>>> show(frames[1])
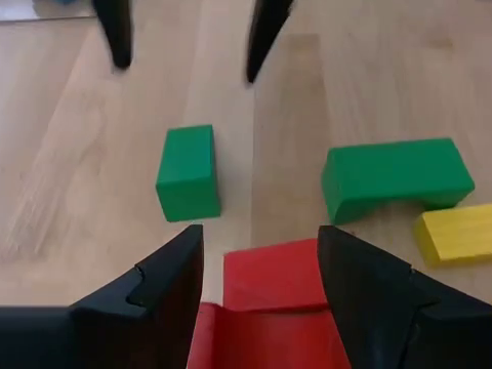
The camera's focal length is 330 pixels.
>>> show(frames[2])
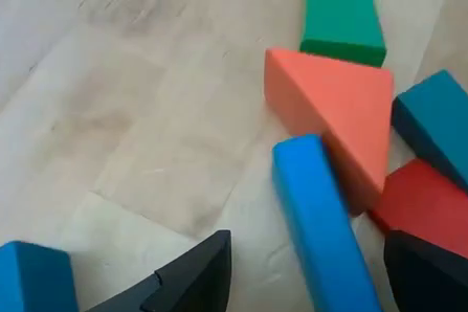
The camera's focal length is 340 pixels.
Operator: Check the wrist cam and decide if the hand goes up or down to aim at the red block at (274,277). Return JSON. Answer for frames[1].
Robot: {"estimate": "down"}
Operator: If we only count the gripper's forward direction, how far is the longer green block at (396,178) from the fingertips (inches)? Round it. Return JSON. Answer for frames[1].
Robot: {"estimate_in": 2}
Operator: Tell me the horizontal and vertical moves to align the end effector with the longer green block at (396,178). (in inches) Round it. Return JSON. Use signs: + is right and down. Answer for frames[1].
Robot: {"right_in": 3, "down_in": 0}
